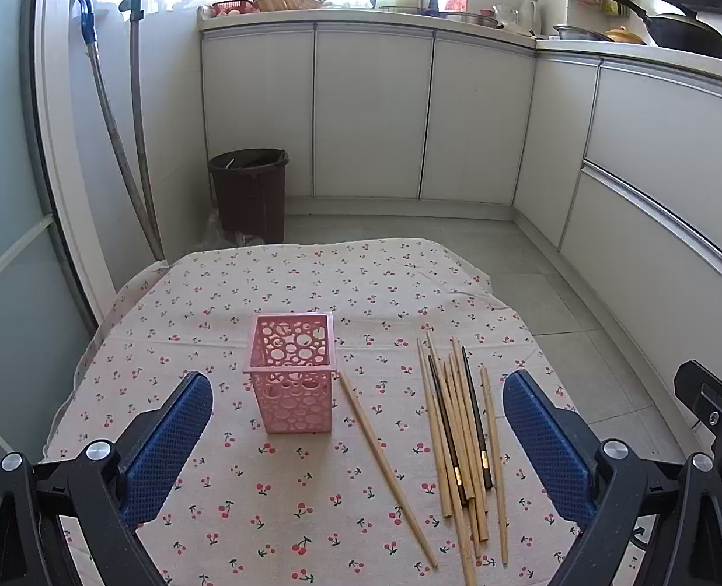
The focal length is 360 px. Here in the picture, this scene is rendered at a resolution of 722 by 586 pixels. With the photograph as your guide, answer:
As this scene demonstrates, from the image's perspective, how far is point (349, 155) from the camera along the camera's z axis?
48.20 inches

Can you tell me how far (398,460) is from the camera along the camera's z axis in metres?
0.32

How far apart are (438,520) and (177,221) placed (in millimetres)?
1029

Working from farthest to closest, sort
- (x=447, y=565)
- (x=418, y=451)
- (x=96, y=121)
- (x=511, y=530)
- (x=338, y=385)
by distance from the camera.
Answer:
(x=96, y=121) > (x=338, y=385) > (x=418, y=451) > (x=511, y=530) > (x=447, y=565)

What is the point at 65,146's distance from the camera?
1.076ft

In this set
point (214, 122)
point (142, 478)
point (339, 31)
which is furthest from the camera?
point (214, 122)

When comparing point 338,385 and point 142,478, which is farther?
point 338,385

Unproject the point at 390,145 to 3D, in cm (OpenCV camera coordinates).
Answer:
(10.5, -52.6, 120.8)

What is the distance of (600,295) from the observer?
0.85 metres

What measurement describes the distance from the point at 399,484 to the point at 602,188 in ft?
3.07

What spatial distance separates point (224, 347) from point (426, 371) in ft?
0.83

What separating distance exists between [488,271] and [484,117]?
0.57 metres

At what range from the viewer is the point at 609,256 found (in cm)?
80.4

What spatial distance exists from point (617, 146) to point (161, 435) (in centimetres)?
105.0

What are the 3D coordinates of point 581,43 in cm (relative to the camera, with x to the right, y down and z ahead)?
(65.6, -72.7, 71.9)

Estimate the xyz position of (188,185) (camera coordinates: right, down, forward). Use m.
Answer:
(-0.560, -0.344, 1.031)

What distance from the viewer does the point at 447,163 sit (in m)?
1.26

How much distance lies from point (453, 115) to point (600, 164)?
56.1 centimetres

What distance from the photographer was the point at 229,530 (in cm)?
24.8

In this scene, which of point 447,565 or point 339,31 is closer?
point 447,565

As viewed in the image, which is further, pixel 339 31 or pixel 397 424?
pixel 339 31

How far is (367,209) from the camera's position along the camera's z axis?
4.471 ft

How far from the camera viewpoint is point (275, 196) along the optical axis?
1.06 meters
